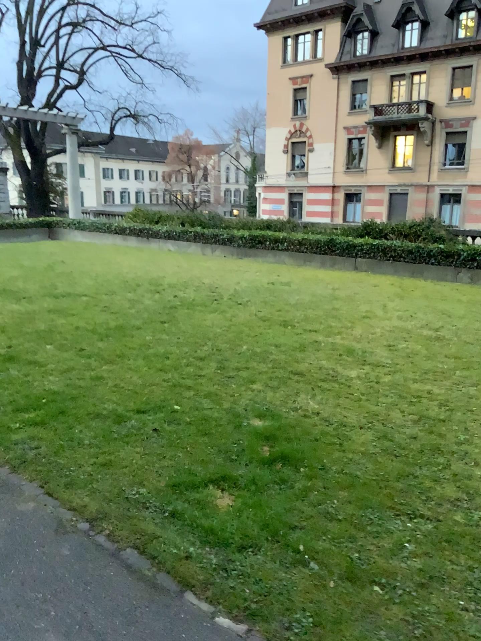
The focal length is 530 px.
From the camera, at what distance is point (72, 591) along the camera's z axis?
6.79ft

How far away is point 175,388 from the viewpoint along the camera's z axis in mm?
4238

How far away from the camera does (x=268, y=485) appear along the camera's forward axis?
2.81 metres

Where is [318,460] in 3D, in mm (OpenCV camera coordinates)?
(453, 848, 3068)

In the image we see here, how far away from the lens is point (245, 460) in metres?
3.07

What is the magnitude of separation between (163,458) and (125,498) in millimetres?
447

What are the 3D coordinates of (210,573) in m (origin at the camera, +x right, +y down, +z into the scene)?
(-0.12, 1.06, 2.17)

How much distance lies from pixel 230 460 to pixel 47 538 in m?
1.07

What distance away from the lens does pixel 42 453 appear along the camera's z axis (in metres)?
3.19

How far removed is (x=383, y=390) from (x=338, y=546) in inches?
78.4

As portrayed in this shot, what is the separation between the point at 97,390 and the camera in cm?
416

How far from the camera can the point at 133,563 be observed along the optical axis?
7.33 ft

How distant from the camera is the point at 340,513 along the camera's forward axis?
2572mm

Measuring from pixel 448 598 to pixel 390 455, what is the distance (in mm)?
1154

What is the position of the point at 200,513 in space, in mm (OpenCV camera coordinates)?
(-188, 963, 2568)

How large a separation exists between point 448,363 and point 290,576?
326 cm

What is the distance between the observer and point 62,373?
178 inches
